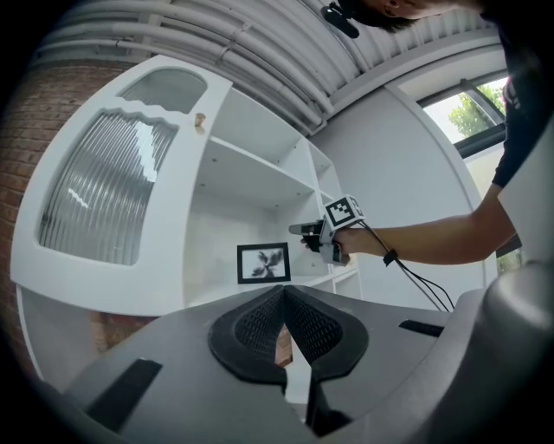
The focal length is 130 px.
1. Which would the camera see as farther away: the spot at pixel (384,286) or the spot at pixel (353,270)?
spot at pixel (384,286)
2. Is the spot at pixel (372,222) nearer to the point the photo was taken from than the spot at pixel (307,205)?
No.
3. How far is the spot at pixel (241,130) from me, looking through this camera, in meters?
0.505
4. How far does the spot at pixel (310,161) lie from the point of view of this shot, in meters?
0.520
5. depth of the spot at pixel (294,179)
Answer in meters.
0.429
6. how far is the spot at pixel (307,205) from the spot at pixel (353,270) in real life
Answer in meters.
0.372
